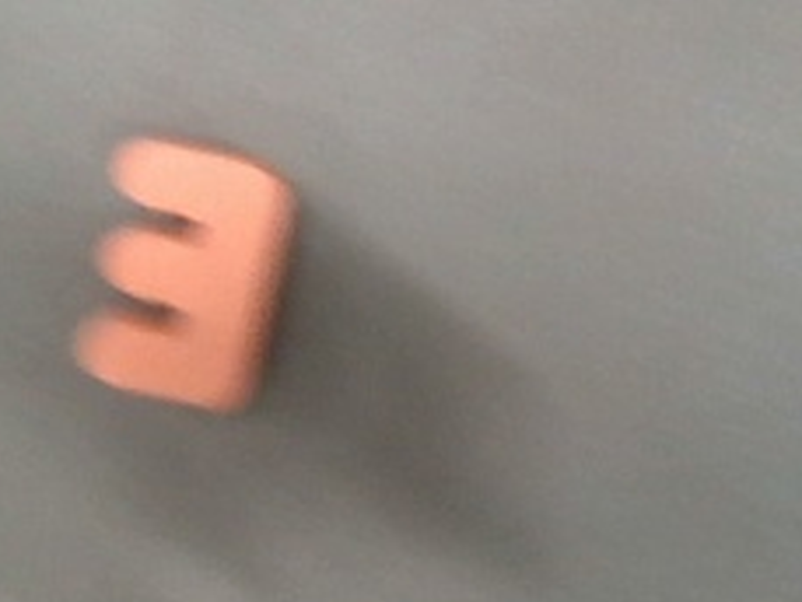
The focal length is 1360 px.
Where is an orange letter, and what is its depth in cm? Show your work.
Location: (204, 271)
Edge pixels: (161, 396), (212, 153)
Apparent span = √((212 - 161)² + (396 - 153)²) = 248 px
Physical span ≈ 3.2 cm
Depth = focal length · physical span / apparent span = 1360 · 3.2 / 248 = 17.5 cm
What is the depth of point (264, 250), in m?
0.170
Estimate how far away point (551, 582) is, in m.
0.184
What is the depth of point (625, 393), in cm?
18.0
